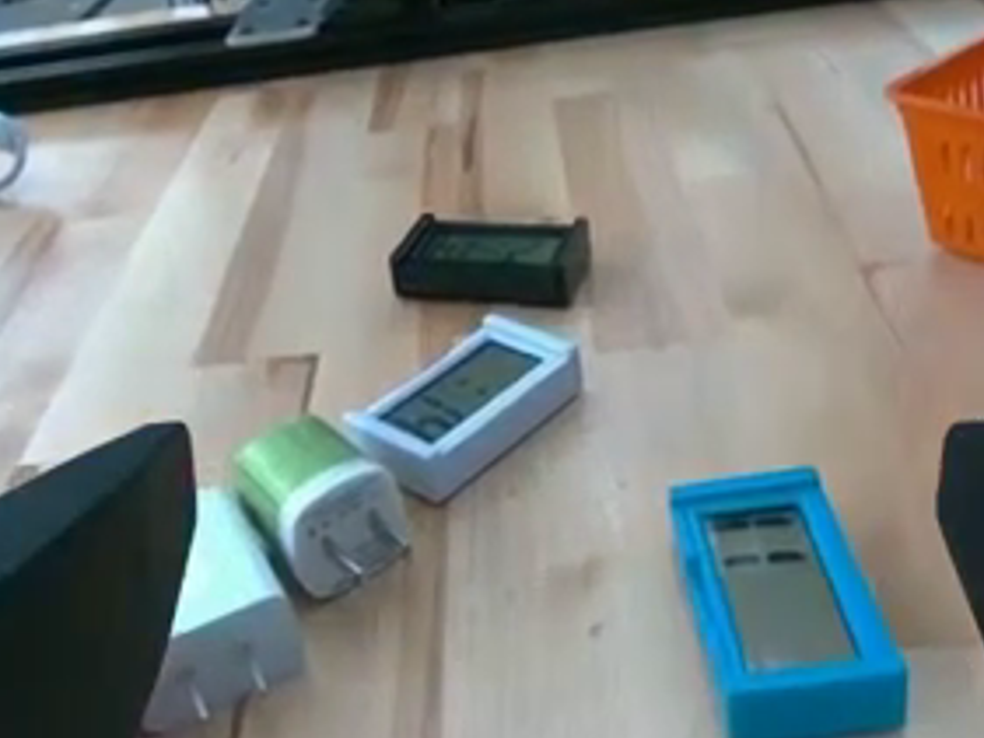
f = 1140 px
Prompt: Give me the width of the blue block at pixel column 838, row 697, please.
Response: Roughly 36 mm.

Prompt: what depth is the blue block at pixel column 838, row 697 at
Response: The depth is 213 mm.

